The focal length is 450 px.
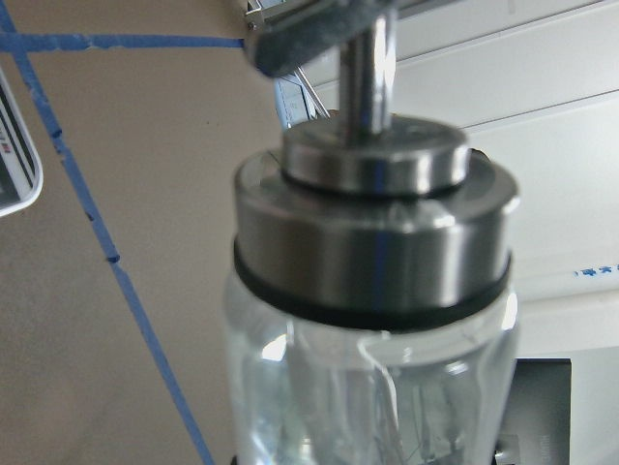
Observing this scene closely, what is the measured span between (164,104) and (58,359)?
21.4cm

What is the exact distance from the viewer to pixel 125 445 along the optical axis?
251 mm

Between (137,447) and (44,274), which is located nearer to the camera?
(44,274)

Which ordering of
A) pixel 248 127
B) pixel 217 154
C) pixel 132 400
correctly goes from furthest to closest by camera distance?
1. pixel 248 127
2. pixel 217 154
3. pixel 132 400

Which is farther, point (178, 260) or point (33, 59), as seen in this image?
point (178, 260)

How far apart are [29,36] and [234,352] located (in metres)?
0.229

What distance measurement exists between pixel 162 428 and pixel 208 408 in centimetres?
5.5

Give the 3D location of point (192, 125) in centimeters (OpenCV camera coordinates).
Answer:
(-10.4, -9.3, 39.4)

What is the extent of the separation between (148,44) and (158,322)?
216 millimetres

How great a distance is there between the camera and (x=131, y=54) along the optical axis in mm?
328

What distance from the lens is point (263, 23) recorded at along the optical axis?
0.548 meters

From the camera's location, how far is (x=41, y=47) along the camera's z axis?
0.250 metres

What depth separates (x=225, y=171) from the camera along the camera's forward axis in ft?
1.435

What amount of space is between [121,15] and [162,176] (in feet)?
0.393

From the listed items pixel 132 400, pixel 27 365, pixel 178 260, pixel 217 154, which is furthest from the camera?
pixel 217 154

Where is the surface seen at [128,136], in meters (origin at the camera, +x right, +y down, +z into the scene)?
(-0.125, -0.065, 0.306)

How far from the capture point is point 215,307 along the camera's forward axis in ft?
1.220

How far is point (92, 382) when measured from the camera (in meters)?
0.239

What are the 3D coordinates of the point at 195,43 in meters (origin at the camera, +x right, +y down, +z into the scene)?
(-0.110, -0.180, 0.428)

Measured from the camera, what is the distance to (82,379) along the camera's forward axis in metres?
0.233

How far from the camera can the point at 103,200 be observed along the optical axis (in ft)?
0.893

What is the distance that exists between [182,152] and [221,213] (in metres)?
0.069

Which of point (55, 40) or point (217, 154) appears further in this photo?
point (217, 154)
